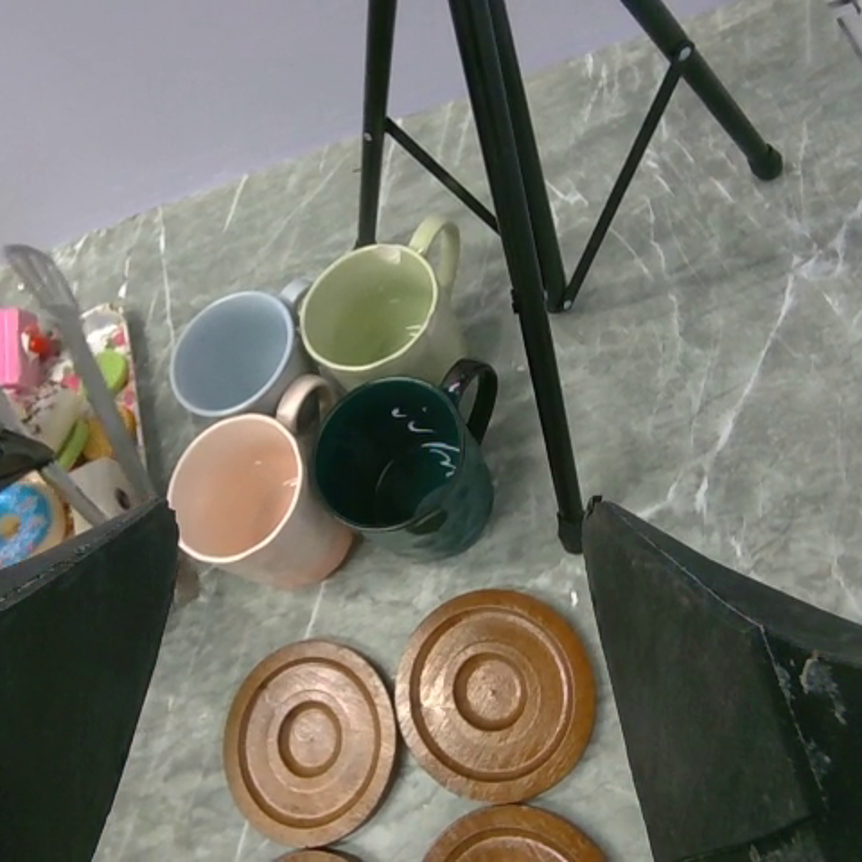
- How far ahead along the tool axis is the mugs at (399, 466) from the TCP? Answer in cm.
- 18.5cm.
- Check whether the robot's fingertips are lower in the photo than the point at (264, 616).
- No.
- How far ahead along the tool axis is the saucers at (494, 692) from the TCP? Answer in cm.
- 5.4cm.
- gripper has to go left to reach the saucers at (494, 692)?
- No.
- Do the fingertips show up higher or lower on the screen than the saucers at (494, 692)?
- Higher.
